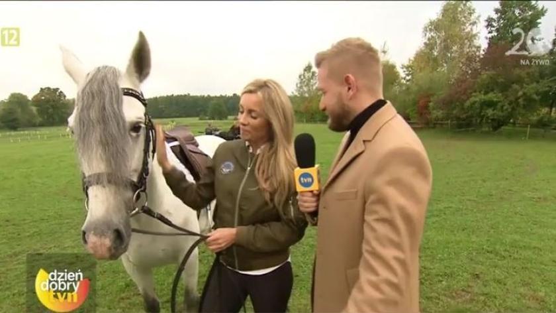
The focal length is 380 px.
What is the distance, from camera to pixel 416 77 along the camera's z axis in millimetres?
11242

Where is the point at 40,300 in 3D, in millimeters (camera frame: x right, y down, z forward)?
(-2382, 1439, 3861)

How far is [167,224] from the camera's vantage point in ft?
7.23

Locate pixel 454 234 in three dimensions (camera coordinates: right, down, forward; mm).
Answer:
(2619, 1155, 5711)

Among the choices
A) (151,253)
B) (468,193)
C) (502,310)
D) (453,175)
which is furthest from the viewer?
(453,175)

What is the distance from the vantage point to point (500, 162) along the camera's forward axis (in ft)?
30.7

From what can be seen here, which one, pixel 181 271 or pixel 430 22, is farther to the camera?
pixel 430 22

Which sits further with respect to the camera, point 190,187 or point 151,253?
point 151,253

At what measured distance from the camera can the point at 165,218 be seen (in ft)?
7.57

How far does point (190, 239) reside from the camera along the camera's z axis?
2.78m

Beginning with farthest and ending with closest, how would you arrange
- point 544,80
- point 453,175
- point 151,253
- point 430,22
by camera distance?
point 453,175 → point 430,22 → point 544,80 → point 151,253

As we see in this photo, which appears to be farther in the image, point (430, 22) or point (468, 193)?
point (468, 193)

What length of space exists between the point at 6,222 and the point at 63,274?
88.3 inches

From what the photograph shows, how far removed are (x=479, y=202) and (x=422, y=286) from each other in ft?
13.3

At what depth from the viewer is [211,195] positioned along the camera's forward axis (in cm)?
208

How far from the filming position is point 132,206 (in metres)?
1.77

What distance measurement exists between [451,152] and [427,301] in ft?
28.7

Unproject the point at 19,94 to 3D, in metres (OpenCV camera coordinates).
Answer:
(-2.60, -0.62, 3.86)

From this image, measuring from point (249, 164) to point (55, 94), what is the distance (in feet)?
8.02

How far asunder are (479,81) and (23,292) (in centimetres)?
660

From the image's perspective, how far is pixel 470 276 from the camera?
429 cm

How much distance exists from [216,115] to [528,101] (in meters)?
4.24

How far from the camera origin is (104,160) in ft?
5.27
